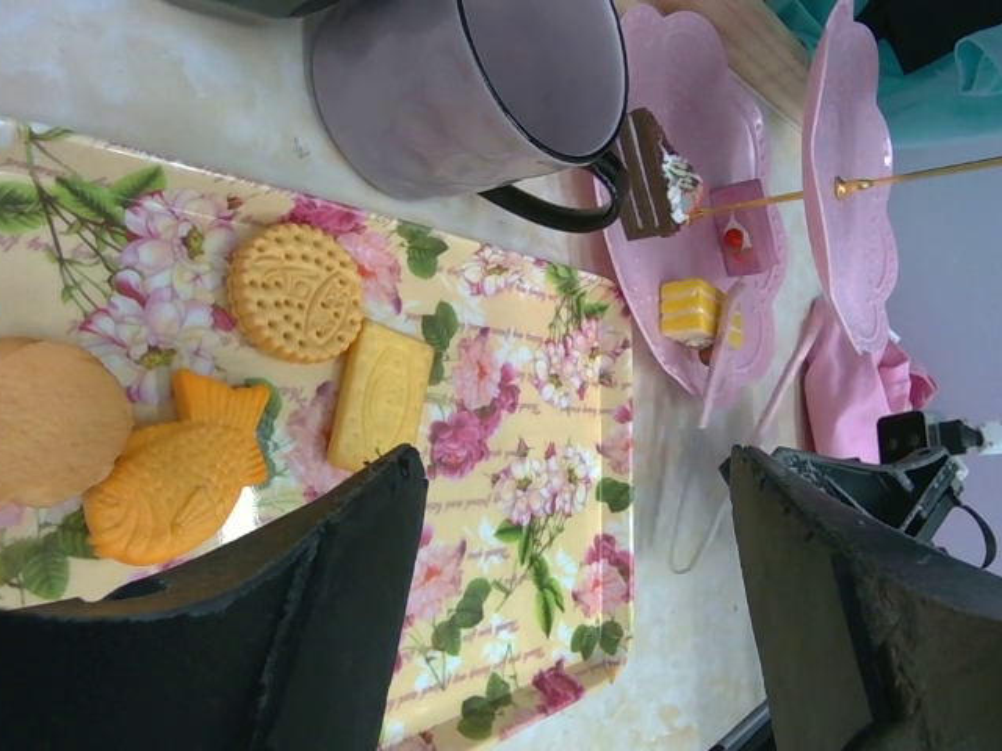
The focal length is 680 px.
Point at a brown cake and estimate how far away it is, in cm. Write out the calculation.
Position in the image: (664, 196)
Edges: (660, 125), (662, 234)
Apparent span = √((662 − 660)² + (234 − 125)²) = 109 px
Real span ≈ 5.9 cm
Distance from the camera = focal length × real span ÷ apparent span = 680 × 5.9 ÷ 109 = 36.8 cm
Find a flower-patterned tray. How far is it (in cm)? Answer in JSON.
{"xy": [69, 241], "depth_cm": 18.7}
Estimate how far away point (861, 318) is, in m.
0.43
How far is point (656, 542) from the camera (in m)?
0.42
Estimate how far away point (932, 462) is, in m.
0.40
